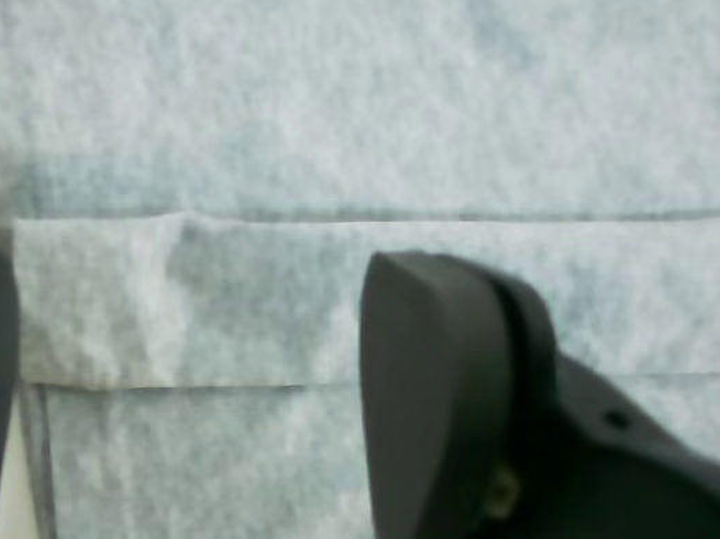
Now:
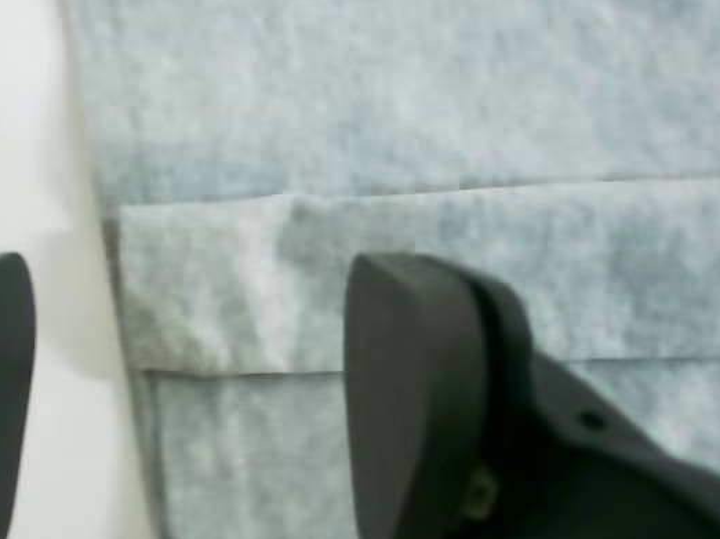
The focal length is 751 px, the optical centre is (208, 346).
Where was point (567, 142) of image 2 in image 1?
[430, 178]
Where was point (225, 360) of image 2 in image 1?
[115, 376]
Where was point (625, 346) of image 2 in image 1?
hidden
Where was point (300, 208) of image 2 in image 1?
[190, 229]
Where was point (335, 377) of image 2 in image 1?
[219, 391]
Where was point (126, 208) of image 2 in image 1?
[19, 223]
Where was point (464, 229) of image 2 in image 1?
[341, 259]
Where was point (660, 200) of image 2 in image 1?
[504, 241]
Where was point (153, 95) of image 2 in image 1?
[43, 101]
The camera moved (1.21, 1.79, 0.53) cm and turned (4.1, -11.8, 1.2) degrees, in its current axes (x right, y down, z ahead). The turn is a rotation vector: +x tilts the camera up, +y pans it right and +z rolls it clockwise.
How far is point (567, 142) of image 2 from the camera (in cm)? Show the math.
Match in image 1: (430, 178)
Lens distortion: small
With the camera's turn undone = (430, 178) rotated by (-4.1, 11.8, -1.2) degrees = (604, 215)
Disparity in y = 215 - 142 = 73 px
Pixels from centre = 215 - 346 = -131 px
Depth = (focal length * move down - pixels from centre * move ahead) / disparity = (751 * 1.79 - (-131) * 0.53) / 73 = (1344.29 - (-69.43)) / 73 = 1413.72 / 73 = 19.4 cm
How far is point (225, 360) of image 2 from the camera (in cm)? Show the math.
Match in image 1: (115, 376)
Lens distortion: small
With the camera's turn undone = (115, 376) rotated by (-4.1, 11.8, -1.2) degrees = (271, 430)
Disparity in y = 430 - 360 = 70 px
Pixels from centre = 430 - 346 = 84 px
Depth = (focal length * move down - pixels from centre * move ahead) / disparity = (751 * 1.79 - 84 * 0.53) / 70 = (1344.29 - 44.52) / 70 = 1299.77 / 70 = 18.6 cm
